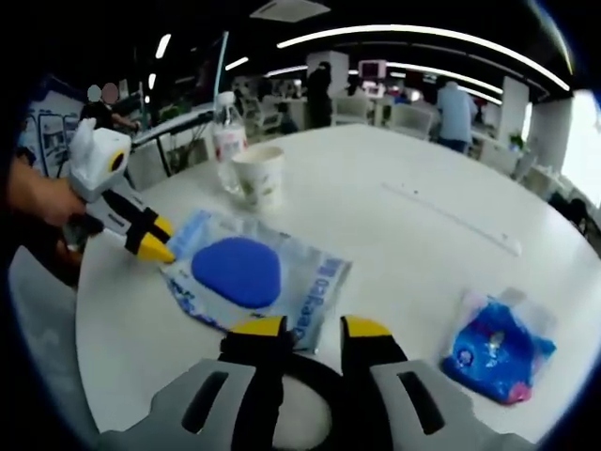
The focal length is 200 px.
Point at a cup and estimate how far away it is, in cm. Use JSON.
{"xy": [259, 164], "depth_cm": 23.0}
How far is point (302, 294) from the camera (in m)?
0.165
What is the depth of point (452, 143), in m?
1.716
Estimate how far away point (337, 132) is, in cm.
73.0
